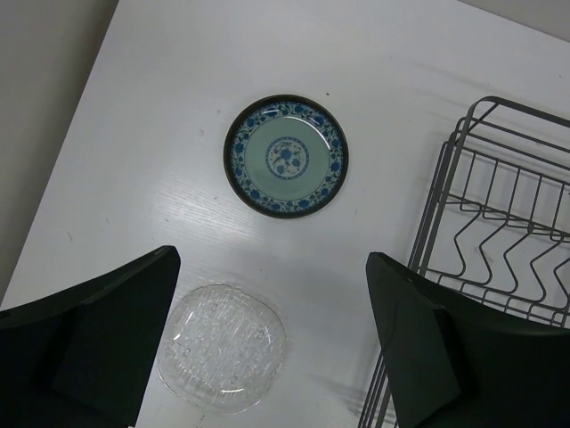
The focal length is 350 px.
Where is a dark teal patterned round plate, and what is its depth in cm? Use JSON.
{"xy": [286, 151], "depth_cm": 43.4}
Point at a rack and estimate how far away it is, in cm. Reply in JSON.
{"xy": [492, 242], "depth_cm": 44.6}
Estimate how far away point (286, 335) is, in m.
0.427
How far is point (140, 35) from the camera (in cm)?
43.3
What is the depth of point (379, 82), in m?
0.448
